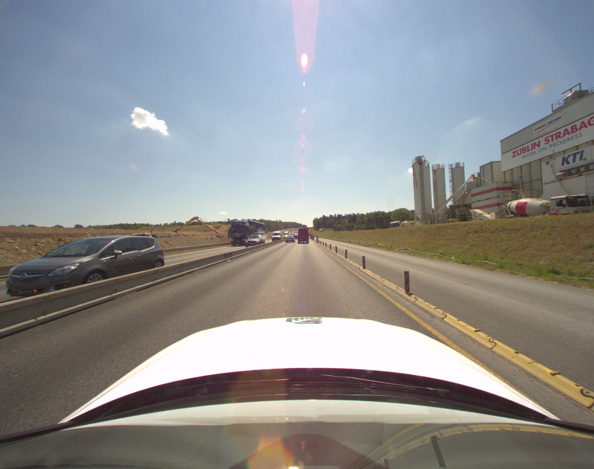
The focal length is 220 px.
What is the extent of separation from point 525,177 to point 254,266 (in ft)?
155

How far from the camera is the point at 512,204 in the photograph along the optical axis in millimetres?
29906

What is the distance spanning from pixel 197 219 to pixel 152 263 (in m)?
70.1

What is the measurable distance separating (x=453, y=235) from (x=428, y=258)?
7228mm

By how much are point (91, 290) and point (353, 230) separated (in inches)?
2537

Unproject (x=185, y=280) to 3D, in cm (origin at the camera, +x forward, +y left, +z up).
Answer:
(760, 394, -161)

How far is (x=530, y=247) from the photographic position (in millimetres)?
11633

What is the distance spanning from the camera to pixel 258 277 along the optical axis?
8032mm

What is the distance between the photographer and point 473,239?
16391 mm

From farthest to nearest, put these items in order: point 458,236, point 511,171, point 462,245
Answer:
point 511,171 > point 458,236 > point 462,245

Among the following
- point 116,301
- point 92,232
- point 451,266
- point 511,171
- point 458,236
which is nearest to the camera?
point 116,301

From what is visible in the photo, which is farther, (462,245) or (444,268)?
(462,245)

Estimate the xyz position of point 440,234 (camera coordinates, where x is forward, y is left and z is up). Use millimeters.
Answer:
(20924, -13117, -131)

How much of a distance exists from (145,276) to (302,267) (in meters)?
6.11

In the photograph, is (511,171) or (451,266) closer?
(451,266)

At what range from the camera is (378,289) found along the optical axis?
610 centimetres

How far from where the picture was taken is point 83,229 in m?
42.6

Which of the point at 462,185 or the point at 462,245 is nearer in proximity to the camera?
the point at 462,245

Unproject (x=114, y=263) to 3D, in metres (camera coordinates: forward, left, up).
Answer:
(6.71, 5.65, -0.91)

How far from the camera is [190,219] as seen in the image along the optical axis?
72443mm

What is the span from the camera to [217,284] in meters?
7.00

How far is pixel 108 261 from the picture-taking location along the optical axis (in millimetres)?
6639

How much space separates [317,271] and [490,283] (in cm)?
559
